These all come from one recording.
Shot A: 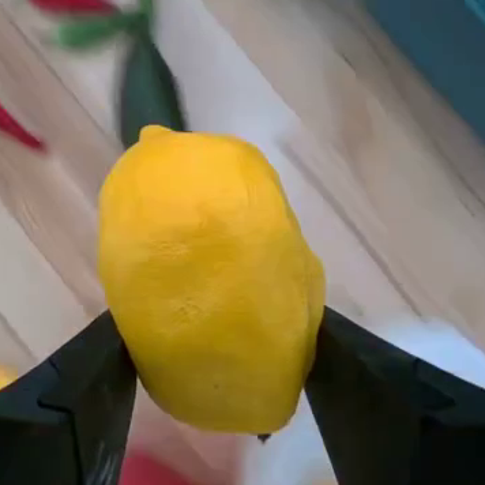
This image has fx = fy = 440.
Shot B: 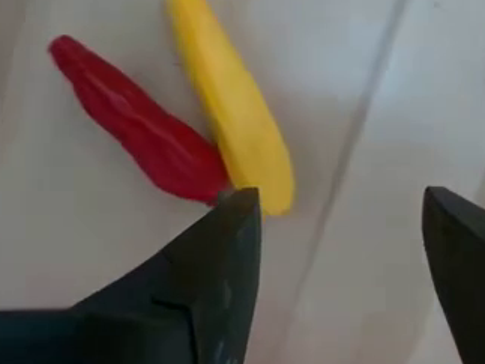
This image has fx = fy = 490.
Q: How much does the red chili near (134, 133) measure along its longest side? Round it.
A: Around 0.05 meters.
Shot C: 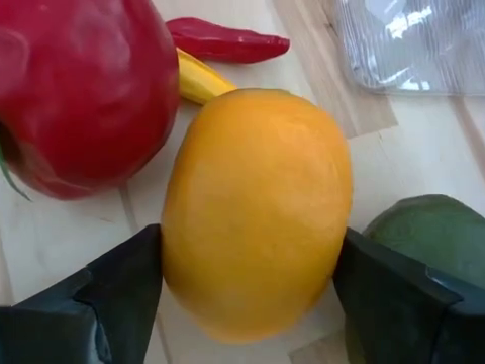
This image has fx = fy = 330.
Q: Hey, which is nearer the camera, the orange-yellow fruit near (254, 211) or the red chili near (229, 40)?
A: The orange-yellow fruit.
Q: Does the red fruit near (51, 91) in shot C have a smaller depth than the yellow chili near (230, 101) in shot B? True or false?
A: True.
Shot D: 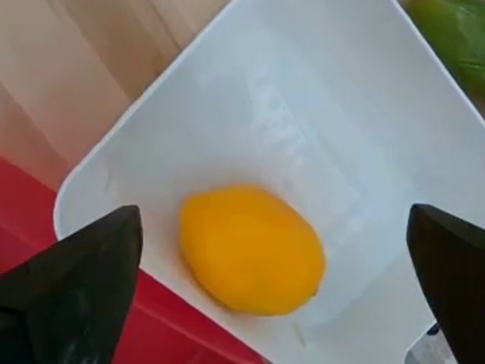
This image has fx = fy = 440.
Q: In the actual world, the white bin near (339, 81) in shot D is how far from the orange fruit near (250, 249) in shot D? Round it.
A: Around 0.10 meters.
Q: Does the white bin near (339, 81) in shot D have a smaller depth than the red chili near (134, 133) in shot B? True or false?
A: False.
